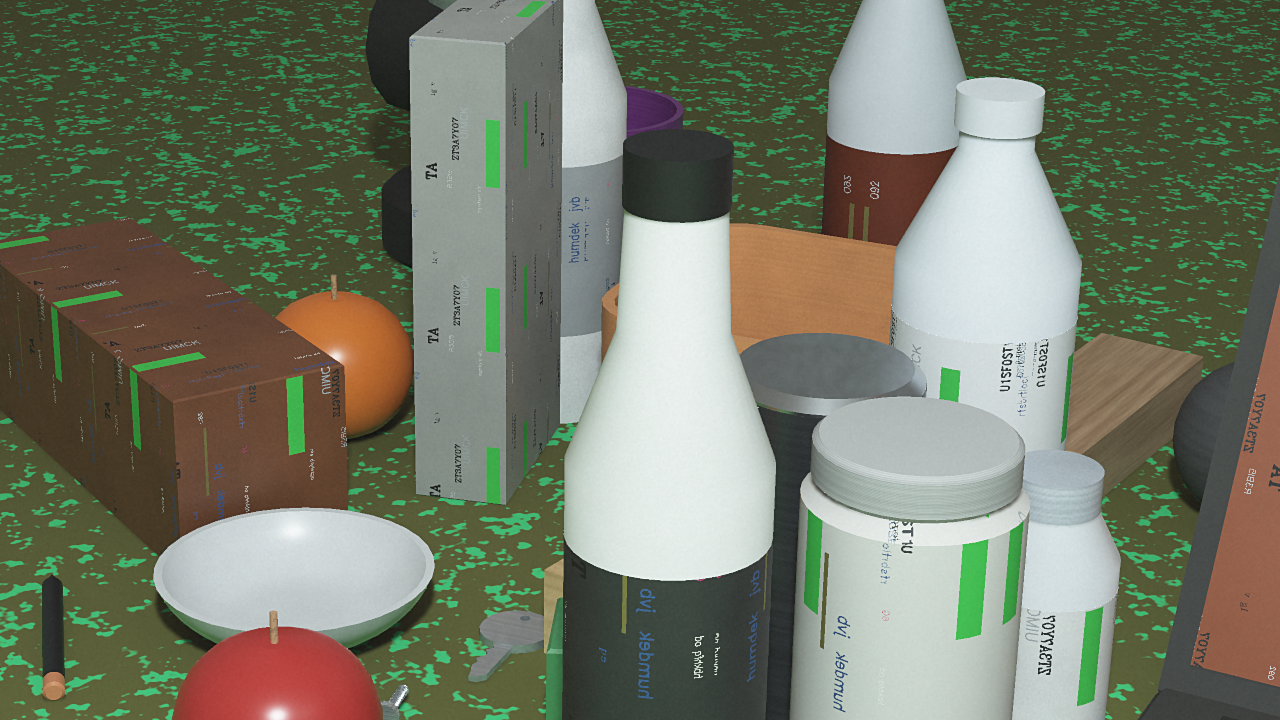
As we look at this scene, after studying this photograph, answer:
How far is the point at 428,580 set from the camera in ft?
2.94

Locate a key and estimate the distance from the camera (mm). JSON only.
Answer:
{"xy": [507, 640], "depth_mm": 899}

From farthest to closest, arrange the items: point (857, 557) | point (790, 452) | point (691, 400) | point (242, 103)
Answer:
1. point (242, 103)
2. point (790, 452)
3. point (857, 557)
4. point (691, 400)

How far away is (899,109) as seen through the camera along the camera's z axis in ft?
3.49

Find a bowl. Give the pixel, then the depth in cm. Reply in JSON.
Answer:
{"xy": [295, 573], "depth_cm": 93.9}

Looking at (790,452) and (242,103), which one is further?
(242,103)

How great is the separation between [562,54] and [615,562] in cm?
36.9

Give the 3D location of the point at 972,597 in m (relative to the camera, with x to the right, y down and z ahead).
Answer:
(0.098, 0.070, 0.746)

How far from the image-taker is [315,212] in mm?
1344

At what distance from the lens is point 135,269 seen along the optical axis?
41.18 inches

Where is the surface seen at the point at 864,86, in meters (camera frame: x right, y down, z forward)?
(0.095, -0.115, 1.068)

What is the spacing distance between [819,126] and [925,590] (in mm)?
796

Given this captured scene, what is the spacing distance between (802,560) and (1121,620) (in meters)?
0.21

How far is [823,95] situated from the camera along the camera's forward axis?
157.2 centimetres

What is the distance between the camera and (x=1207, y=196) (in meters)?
1.40

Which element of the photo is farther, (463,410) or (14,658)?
(463,410)

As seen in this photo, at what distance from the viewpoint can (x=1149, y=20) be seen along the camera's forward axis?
5.790 feet

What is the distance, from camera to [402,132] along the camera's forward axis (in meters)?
1.48

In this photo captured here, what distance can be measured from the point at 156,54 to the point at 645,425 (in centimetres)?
101.4
